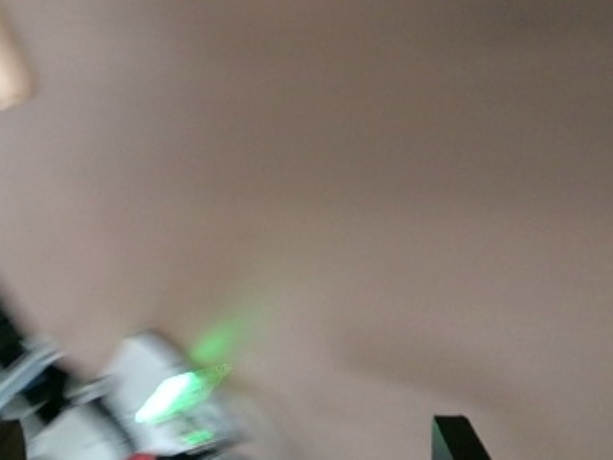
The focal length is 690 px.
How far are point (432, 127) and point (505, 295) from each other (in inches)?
5.76

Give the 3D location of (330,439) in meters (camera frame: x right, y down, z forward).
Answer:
(0.030, 0.267, 0.908)

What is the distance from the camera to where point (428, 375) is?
26.11 inches

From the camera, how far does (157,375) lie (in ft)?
3.485

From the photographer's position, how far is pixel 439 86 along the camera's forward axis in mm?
441

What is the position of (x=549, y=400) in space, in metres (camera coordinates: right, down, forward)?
(0.195, 0.136, 0.574)

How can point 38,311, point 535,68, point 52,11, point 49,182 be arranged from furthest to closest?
point 38,311, point 49,182, point 52,11, point 535,68

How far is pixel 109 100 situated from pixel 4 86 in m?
0.207

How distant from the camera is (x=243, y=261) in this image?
0.756 metres

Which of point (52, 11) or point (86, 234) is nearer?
point (52, 11)

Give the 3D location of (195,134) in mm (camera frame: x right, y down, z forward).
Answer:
(-107, -92, 656)

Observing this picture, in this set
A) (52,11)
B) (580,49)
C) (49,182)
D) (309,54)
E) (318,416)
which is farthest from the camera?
(49,182)

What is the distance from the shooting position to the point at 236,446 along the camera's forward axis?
1176 millimetres

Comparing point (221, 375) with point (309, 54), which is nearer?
point (309, 54)

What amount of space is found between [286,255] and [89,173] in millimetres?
328

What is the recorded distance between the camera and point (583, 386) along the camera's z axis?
53.8cm

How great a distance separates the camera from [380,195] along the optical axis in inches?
21.40

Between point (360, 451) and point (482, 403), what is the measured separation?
0.280 meters

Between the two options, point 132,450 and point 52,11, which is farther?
point 132,450

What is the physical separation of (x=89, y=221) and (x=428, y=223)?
1.954ft

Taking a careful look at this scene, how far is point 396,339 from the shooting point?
66.1 centimetres

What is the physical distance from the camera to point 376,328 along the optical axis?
2.207ft

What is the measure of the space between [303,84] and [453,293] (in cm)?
20.5
